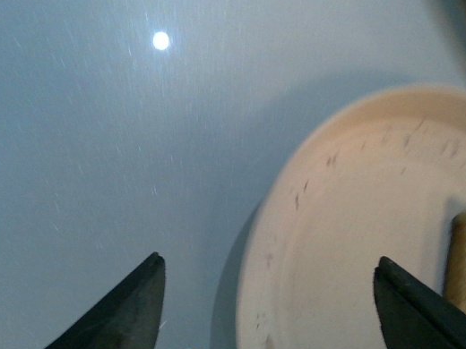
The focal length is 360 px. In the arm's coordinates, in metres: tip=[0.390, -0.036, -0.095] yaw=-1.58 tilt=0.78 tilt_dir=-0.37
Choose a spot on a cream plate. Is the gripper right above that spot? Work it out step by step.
Cream plate: pixel (375, 186)
Where the gripper would land: (197, 263)
Gap right in the image ≈ 0.095 m
Gap up in the image ≈ 0.044 m
Image right, in the arm's axes = (cos(yaw), sin(yaw)) = (cos(-1.58), sin(-1.58)) = (-0.009, -1.000)
Image up, in the arm's axes = (-sin(yaw), cos(yaw)) = (1.000, -0.009)
Move = gap right · image right + gap up · image up = 0.095 · (-0.009, -1.000) + 0.044 · (1.000, -0.009) = (0.043, -0.095) m
New position = tip + move = (0.390, -0.036) + (0.043, -0.095) = (0.433, -0.131) m
Distance to move = √(0.043² + (-0.095)²) = 0.104 m
Lined up (within 0.02 m)? 0.104 ≥ 0.02, so no
